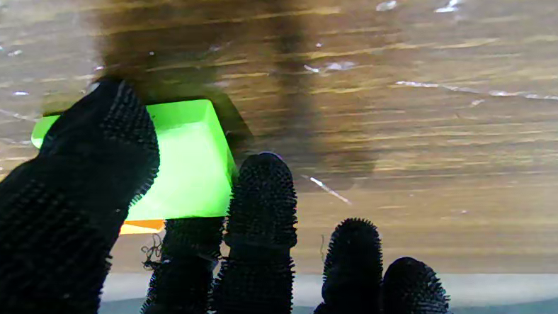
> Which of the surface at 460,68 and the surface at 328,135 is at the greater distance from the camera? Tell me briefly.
The surface at 328,135 is the farther one.
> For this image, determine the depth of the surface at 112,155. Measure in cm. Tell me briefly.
Roughly 7.0 cm from the viewpoint.
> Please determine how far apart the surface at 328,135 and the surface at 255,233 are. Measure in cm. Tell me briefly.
Around 3.6 cm, point to point.
